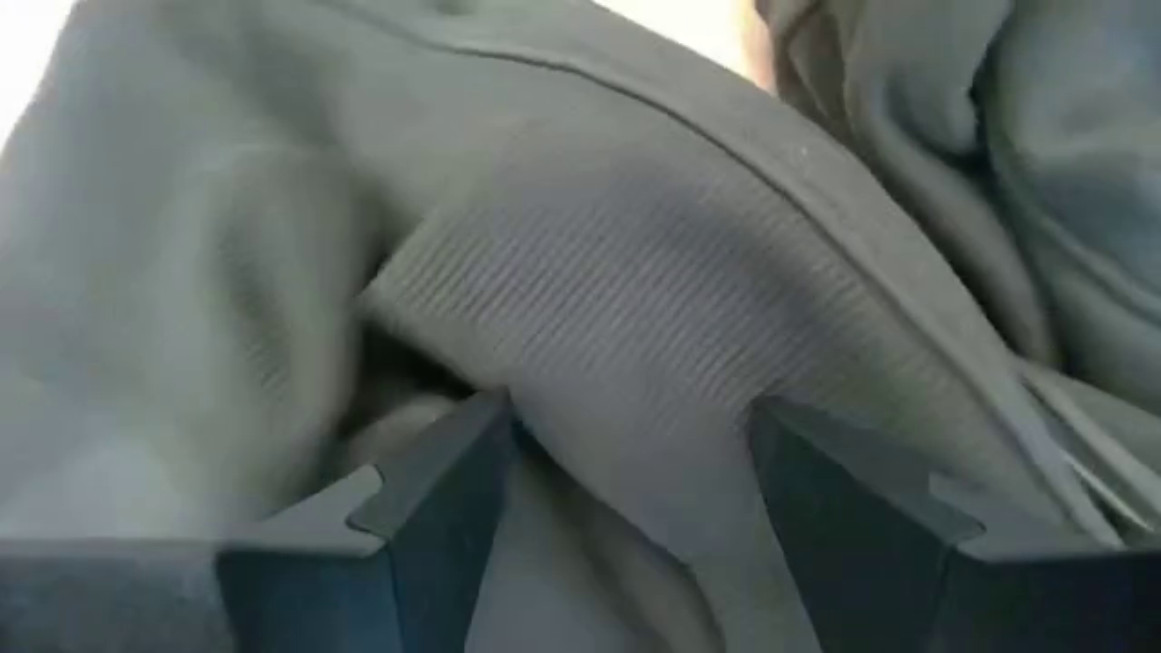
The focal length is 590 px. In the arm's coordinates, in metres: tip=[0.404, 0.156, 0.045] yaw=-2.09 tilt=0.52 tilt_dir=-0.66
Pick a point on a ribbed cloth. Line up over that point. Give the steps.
Ribbed cloth: at (635, 327)
Where the gripper would land: (638, 428)
Error right in the image ≈ -0.002 m
Error up in the image ≈ 0.017 m
Image right, in the arm's axes = (cos(yaw), sin(yaw)) = (cos(-2.09), sin(-2.09)) = (-0.496, -0.868)
Image up, in the arm's axes = (-sin(yaw), cos(yaw)) = (0.868, -0.496)
Move = error right · image right + error up · image up = -0.002 · (-0.496, -0.868) + 0.017 · (0.868, -0.496) = (0.016, -0.007) m
New position = tip + move = (0.404, 0.156) + (0.016, -0.007) = (0.420, 0.149) m
Length of the move = √(0.016² + (-0.007)²) = 0.017 m
Lined up before the move (within 0.02 m)? 0.017 < 0.02, so yes
